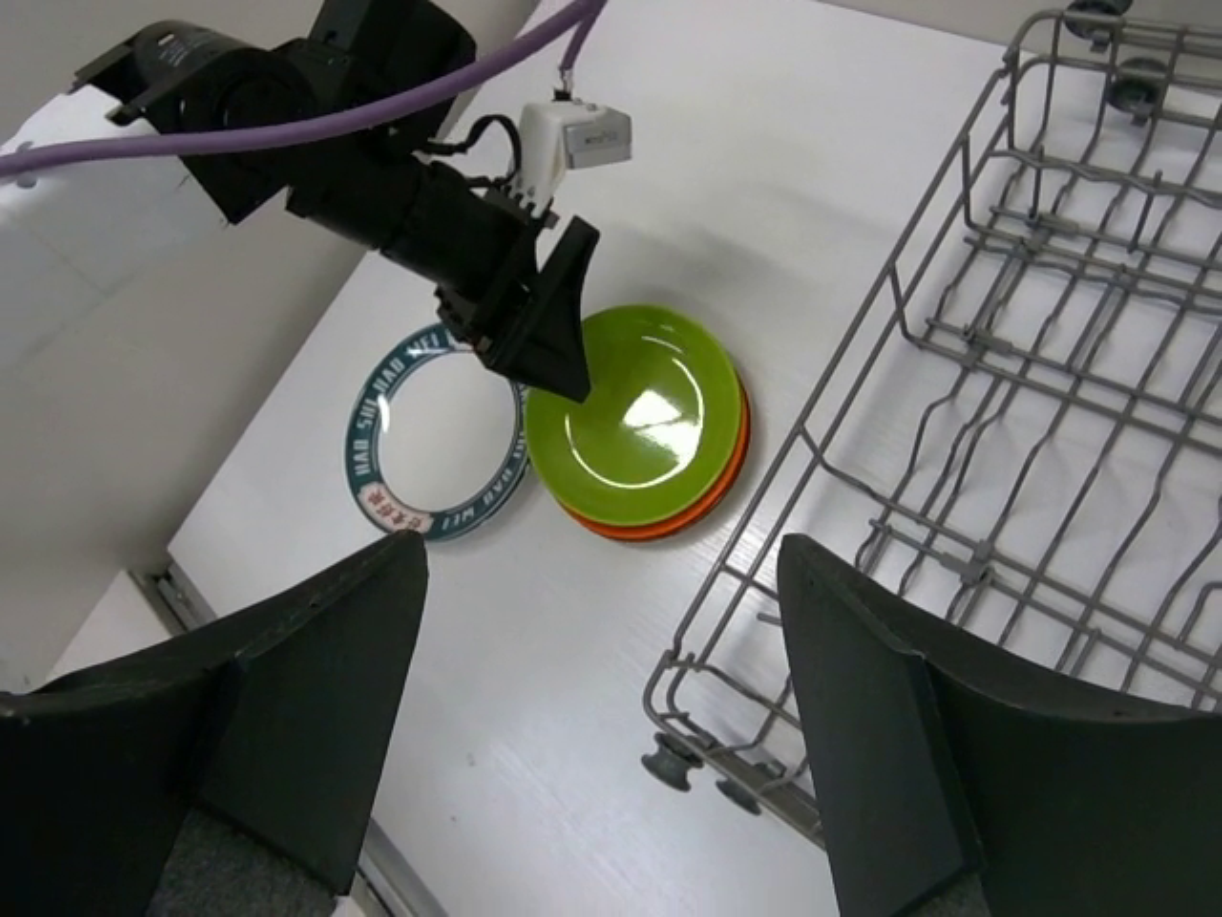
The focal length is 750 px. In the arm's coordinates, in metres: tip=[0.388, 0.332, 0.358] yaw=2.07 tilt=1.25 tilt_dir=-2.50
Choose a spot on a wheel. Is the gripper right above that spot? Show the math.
Wheel: at (673, 759)
Spot straight below the gripper: (849, 669)
Gap right in the image ≈ -0.079 m
Gap up in the image ≈ -0.048 m
Image right, in the arm's axes = (cos(yaw), sin(yaw)) = (cos(2.07), sin(2.07)) = (-0.479, 0.878)
Image up, in the arm's axes = (-sin(yaw), cos(yaw)) = (-0.878, -0.479)
Move = gap right · image right + gap up · image up = -0.079 · (-0.479, 0.878) + (-0.048) · (-0.878, -0.479) = (0.080, -0.046) m
Target = tip + move = (0.388, 0.332) + (0.080, -0.046) = (0.468, 0.286) m
Distance to move = √(0.080² + (-0.046)²) = 0.092 m
Lined up (within 0.02 m)? 0.092 ≥ 0.02, so no
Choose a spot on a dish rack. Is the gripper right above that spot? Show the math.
Dish rack: at (1003, 444)
Spot straight below the gripper: (849, 669)
Gap right in the image ≈ 0.100 m
Gap up in the image ≈ 0.124 m
Image right, in the arm's axes = (cos(yaw), sin(yaw)) = (cos(2.07), sin(2.07)) = (-0.479, 0.878)
Image up, in the arm's axes = (-sin(yaw), cos(yaw)) = (-0.878, -0.479)
Move = gap right · image right + gap up · image up = 0.100 · (-0.479, 0.878) + 0.124 · (-0.878, -0.479) = (-0.157, 0.028) m
Target = tip + move = (0.388, 0.332) + (-0.157, 0.028) = (0.231, 0.360) m
Distance to move = √((-0.157)² + 0.028²) = 0.159 m
Lined up (within 0.02 m)? 0.159 ≥ 0.02, so no
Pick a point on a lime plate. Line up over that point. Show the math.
Lime plate: at (631, 457)
Spot straight below the gripper: (849, 669)
Gap right in the image ≈ -0.127 m
Gap up in the image ≈ 0.139 m
Image right, in the arm's axes = (cos(yaw), sin(yaw)) = (cos(2.07), sin(2.07)) = (-0.479, 0.878)
Image up, in the arm's axes = (-sin(yaw), cos(yaw)) = (-0.878, -0.479)
Move = gap right · image right + gap up · image up = -0.127 · (-0.479, 0.878) + 0.139 · (-0.878, -0.479) = (-0.061, -0.178) m
Target = tip + move = (0.388, 0.332) + (-0.061, -0.178) = (0.327, 0.154) m
Distance to move = √((-0.061)² + (-0.178)²) = 0.188 m
Lined up before the move (within 0.02 m)? 0.188 ≥ 0.02, so no
